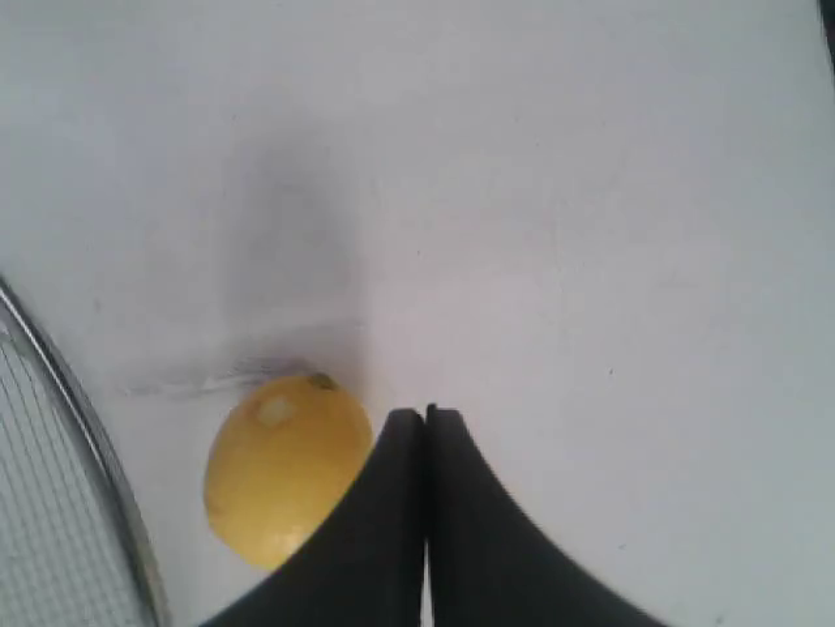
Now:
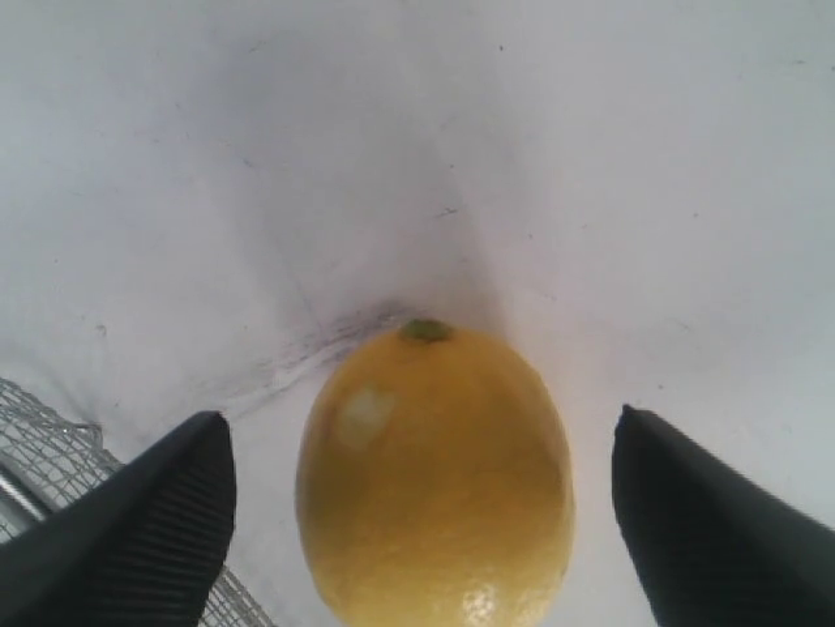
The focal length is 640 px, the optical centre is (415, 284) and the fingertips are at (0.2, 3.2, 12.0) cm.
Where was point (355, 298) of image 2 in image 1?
[280, 350]
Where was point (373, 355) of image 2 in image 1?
[289, 383]
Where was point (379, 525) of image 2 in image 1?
[265, 468]
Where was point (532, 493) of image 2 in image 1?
[345, 480]
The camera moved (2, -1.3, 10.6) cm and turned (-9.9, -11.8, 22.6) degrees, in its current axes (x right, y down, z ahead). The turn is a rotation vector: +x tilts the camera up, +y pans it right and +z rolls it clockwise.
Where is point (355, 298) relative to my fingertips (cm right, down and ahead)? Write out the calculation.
Same point in image 1: (280, 350)
Lens distortion: small
Without the rotation = (280, 350) rotated by (9.9, 11.8, -22.6) degrees = (425, 262)
Shift in x = 425 − 355 = 70 px
Pixels from centre = 425 − 415 = 10 px
Depth = (focal length × move right − pixels from centre × move ahead) ÷ shift = (640 × 2 − 10 × 10.6) ÷ 70 = (1280 − 106) ÷ 70 = 1174 ÷ 70 = 16.8 cm
Right of the camera = (x − centre x) × depth ÷ focal length = (355 − 415) × 16.8 ÷ 640 = -1.6 cm
Down from the camera = (y − centre y) × depth ÷ focal length = (298 − 284) × 16.8 ÷ 640 = 0.4 cm
Offset = (right, down, depth) − fingertips = (-1.6, 0.4, 16.8) − (0.2, 3.2, 12.0) = (-1.8, -2.8, 4.8) cm
If I closed now, would that point be between the fingertips? no
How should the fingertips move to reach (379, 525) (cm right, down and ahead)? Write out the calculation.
Same point in image 1: (265, 468)
Lens distortion: small
Without the rotation = (265, 468) rotated by (9.9, 11.8, -22.6) degrees = (456, 369)
Shift in y = 369 − 525 = -156 px
Pixels from centre = 369 − 284 = 85 px
Depth = (focal length × move down − pixels from centre × move ahead) ÷ shift = (640 × (-1.3) − 85 × 10.6) ÷ (-156) = (-832 − 901) ÷ (-156) = -1733 ÷ (-156) = 11.1 cm
Right of the camera = (x − centre x) × depth ÷ focal length = (379 − 415) × 11.1 ÷ 640 = -0.6 cm
Down from the camera = (y − centre y) × depth ÷ focal length = (525 − 284) × 11.1 ÷ 640 = 4.2 cm
Offset = (right, down, depth) − fingertips = (-0.6, 4.2, 11.1) − (0.2, 3.2, 12.0) = (-0.8, 1.0, -0.9) cm
If I closed now, would that point be between the fingertips? yes
